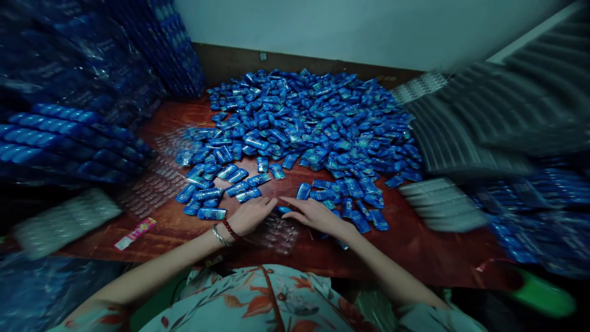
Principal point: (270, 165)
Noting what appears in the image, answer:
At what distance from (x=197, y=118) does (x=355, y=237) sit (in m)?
0.690

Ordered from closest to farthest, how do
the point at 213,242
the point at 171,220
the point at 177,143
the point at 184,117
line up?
the point at 213,242
the point at 171,220
the point at 177,143
the point at 184,117

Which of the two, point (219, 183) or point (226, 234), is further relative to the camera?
point (219, 183)

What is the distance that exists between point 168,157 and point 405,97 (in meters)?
0.986

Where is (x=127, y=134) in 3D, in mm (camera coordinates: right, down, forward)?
(-357, -101, 362)

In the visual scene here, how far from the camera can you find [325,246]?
37.5 centimetres

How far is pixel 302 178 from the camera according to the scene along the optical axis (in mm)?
468

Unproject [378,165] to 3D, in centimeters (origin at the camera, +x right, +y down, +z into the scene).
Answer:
(36.1, 0.3, 48.7)

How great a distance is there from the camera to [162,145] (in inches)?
19.54

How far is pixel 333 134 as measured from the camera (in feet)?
1.565

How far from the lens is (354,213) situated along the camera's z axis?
16.24 inches

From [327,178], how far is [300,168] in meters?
0.097

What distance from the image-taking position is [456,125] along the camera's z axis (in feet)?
1.377

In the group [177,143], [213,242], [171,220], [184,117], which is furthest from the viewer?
[184,117]

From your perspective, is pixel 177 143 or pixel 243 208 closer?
pixel 243 208

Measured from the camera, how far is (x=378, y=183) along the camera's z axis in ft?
1.599

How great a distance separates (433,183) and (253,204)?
0.521 metres

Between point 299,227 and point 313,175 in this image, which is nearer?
point 299,227

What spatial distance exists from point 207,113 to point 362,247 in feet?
2.365

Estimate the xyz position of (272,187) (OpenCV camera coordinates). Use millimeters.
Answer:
(8, 93, 450)

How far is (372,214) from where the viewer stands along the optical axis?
1.351ft

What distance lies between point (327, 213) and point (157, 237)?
416 millimetres

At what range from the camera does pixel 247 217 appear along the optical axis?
11.55 inches
